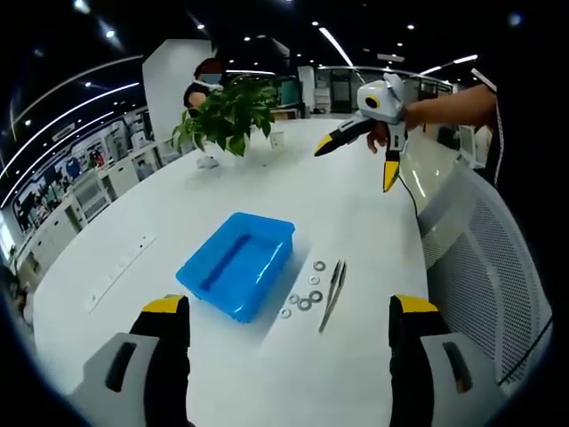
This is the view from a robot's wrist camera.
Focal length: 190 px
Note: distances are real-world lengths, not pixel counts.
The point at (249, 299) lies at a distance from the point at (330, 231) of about 20.7 cm.
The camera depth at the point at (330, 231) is 35.1 cm.
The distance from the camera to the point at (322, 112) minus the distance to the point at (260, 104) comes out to 484.6 cm.
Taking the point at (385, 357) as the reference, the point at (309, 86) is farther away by 478.6 cm.
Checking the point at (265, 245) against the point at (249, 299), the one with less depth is the point at (249, 299).
